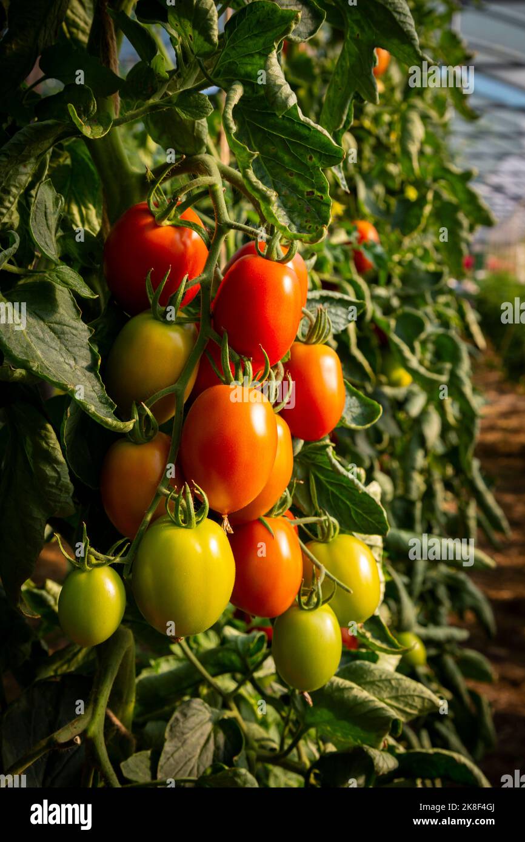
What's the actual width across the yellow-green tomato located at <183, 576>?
The yellow-green tomato located at <183, 576>: about 2.0 inches.
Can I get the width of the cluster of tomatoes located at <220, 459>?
About 4.9 inches across.
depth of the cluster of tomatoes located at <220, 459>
Somewhere near 23.3 inches.
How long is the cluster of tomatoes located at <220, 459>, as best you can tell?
I'd say 10.1 inches.
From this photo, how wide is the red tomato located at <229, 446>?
I'd put it at 1.9 inches.
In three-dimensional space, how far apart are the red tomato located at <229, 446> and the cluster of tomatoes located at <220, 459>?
They're about 0.3 inches apart.
